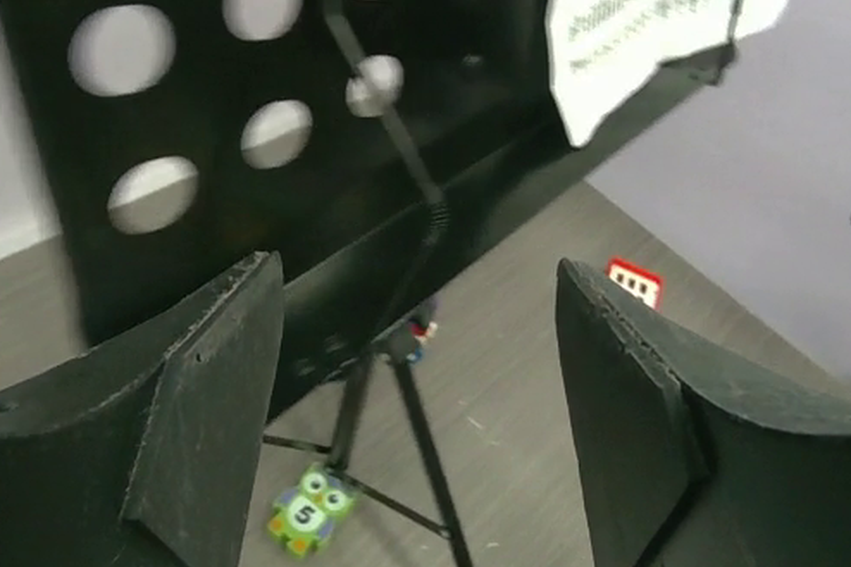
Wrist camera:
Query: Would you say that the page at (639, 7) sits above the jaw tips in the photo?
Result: Yes
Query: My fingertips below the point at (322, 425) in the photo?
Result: No
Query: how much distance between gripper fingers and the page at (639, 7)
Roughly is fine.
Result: About 28 cm
